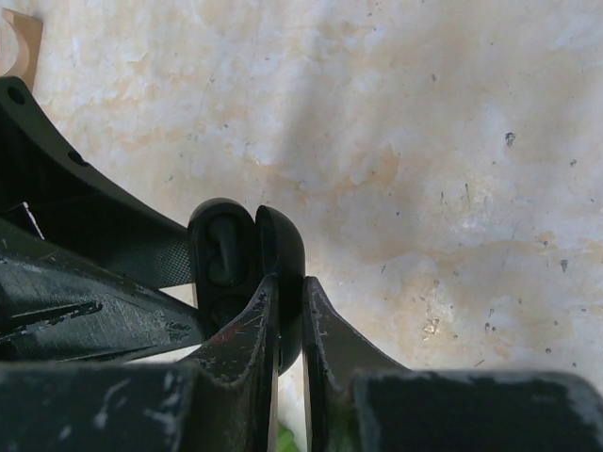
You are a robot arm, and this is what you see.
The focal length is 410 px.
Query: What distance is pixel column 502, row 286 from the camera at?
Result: 178 mm
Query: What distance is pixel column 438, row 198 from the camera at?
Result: 191 mm
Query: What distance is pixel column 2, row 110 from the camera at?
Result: 153 mm
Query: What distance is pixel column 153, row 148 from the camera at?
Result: 306 mm
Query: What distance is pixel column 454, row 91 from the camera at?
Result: 183 mm
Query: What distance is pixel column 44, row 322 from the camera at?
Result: 133 mm
